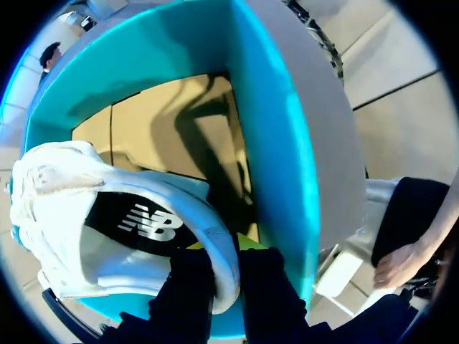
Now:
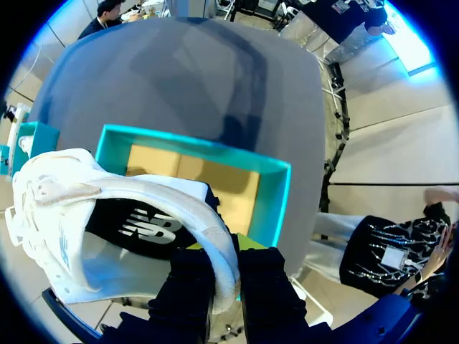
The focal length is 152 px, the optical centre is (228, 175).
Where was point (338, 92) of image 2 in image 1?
[309, 25]
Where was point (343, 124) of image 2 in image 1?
[330, 52]
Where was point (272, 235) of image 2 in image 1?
[279, 113]
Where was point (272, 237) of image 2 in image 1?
[284, 115]
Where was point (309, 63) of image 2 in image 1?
out of view
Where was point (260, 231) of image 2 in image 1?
[260, 146]
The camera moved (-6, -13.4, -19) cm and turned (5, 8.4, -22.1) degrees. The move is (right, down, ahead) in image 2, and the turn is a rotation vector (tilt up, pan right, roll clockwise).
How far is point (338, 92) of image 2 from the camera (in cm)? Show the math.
Match in image 1: (309, 25)
Lens distortion: too large to triangulate
Depth ≈ 144.2 cm
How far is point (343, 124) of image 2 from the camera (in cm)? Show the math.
Match in image 1: (330, 52)
Lens distortion: too large to triangulate
Depth ≈ 144.2 cm
